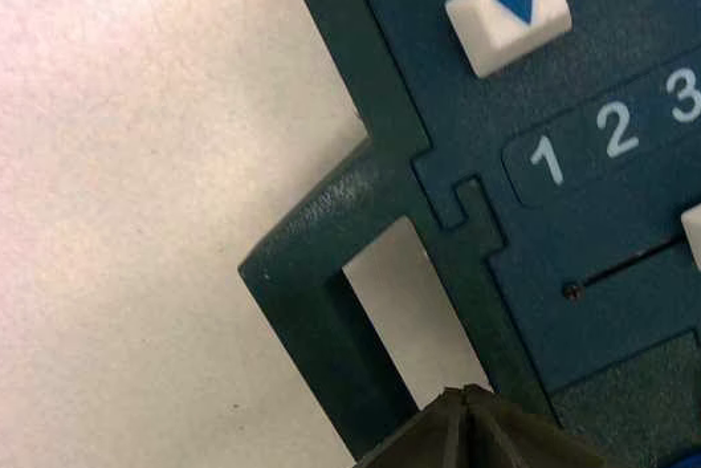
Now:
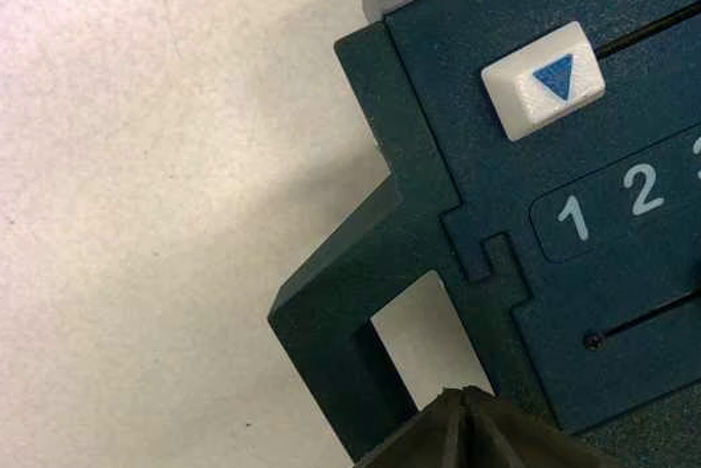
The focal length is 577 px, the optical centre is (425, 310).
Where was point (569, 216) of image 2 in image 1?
[542, 158]
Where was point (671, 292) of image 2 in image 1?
[650, 238]
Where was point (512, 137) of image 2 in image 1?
[480, 73]
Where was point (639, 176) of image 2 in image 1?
[612, 116]
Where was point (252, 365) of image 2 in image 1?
[238, 344]
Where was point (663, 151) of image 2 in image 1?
[635, 89]
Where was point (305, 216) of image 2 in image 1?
[288, 191]
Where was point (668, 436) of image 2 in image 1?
[653, 392]
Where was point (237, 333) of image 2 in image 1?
[223, 311]
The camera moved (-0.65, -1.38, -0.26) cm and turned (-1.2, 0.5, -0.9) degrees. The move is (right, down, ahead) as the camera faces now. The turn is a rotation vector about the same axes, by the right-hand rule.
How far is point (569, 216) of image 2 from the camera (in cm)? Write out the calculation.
Same point in image 1: (542, 158)
Lens distortion: small
With the camera's turn undone = (542, 158) rotated by (1.2, -0.5, 0.9) degrees = (540, 147)
Disparity in y = 147 - 216 = -69 px
Pixels from centre = 147 - 310 = -163 px
Depth = (focal length · move down - pixels from centre · move ahead) / disparity = (577 · (-1.38) - (-163) · (-0.26)) / (-69) = (-796.26 - 42.38) / (-69) = -838.64 / (-69) = 12.2 cm
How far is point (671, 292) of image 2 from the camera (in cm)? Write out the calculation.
Same point in image 1: (650, 238)
Lens distortion: small
With the camera's turn undone = (650, 238) rotated by (1.2, -0.5, 0.9) degrees = (646, 229)
Disparity in y = 229 - 292 = -63 px
Pixels from centre = 229 - 310 = -81 px
Depth = (focal length · move down - pixels from centre · move ahead) / disparity = (577 · (-1.38) - (-81) · (-0.26)) / (-63) = (-796.26 - 21.06) / (-63) = -817.32 / (-63) = 13.0 cm
